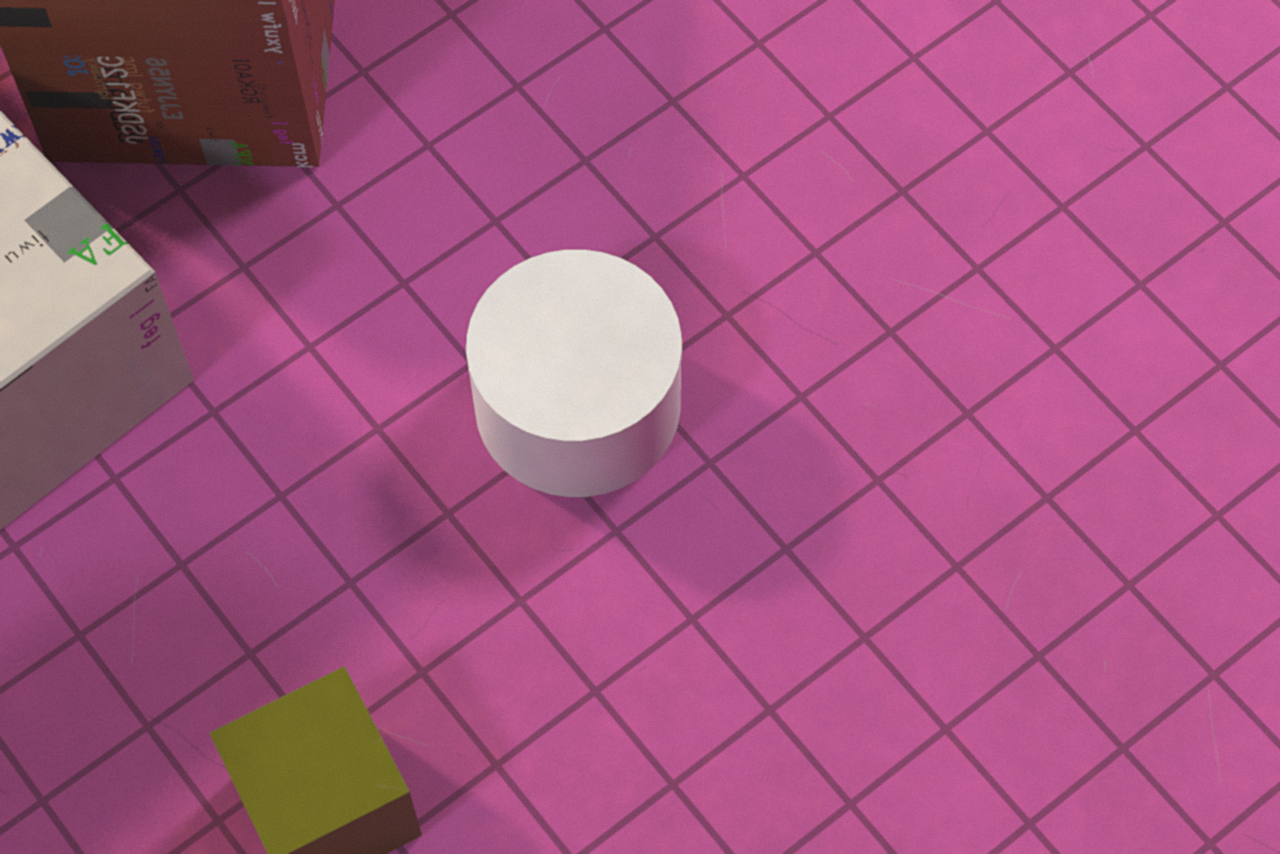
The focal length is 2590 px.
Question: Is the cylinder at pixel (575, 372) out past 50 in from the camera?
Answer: No.

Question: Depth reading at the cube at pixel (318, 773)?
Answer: 20.3 in.

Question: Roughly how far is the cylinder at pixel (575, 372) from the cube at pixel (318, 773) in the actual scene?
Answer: 4.0 in.

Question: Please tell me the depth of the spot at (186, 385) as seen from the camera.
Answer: 23.0 in.

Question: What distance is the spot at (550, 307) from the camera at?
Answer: 22.1 in.

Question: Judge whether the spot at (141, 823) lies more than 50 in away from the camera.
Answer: No.

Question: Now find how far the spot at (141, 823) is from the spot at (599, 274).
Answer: 6.0 in.

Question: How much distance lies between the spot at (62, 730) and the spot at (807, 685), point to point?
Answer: 6.3 in.

